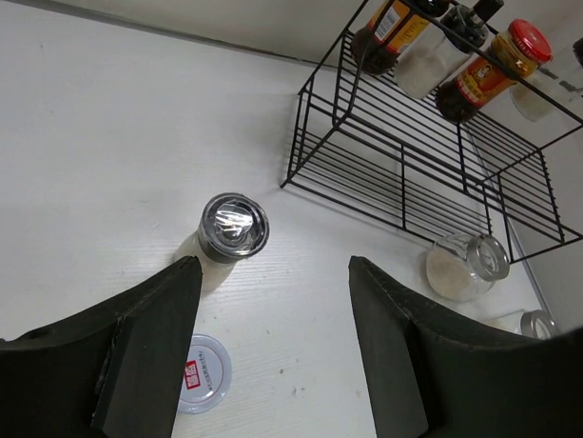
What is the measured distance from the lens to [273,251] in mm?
482

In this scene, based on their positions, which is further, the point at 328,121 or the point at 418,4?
the point at 328,121

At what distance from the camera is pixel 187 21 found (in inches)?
22.26

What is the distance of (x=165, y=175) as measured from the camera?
1.492 ft

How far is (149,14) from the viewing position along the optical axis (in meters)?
0.540

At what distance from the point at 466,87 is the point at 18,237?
0.557 m

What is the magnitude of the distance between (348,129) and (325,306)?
31.7 cm

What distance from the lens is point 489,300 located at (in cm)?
63.9

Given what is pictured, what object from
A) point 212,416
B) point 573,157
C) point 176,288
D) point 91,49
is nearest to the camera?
point 176,288

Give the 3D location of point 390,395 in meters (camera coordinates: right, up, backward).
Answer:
(0.025, -0.044, -0.091)

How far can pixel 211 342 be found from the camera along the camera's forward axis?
31.0 cm

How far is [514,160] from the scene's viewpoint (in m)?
0.813

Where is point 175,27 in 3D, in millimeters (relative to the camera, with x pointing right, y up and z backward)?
(-178, 293, -566)

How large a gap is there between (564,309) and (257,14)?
79.7 cm

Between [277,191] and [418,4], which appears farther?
[277,191]

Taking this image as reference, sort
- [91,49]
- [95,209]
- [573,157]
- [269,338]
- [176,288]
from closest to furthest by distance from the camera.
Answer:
[176,288]
[95,209]
[269,338]
[91,49]
[573,157]

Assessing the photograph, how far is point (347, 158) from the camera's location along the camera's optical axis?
0.612 m

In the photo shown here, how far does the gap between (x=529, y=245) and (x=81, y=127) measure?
0.843 meters

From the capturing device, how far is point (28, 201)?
372 millimetres

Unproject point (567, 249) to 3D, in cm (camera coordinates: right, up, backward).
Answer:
(54.6, -6.1, -73.2)

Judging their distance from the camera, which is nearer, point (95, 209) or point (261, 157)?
point (95, 209)

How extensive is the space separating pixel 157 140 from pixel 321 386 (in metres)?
0.362

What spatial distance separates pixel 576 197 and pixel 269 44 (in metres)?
0.653
